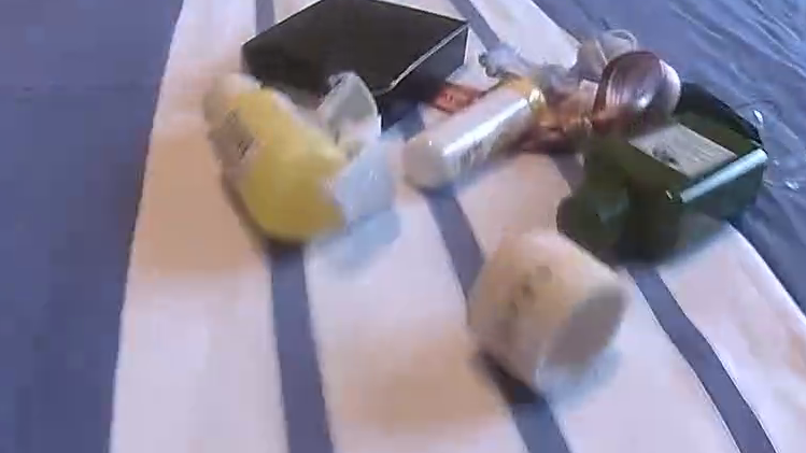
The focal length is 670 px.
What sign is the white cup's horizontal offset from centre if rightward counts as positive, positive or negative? positive
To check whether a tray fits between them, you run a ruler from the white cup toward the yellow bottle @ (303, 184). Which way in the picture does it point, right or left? left
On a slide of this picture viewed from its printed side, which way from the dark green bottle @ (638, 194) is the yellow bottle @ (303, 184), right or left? left
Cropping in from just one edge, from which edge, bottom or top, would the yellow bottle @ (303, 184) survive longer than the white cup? bottom
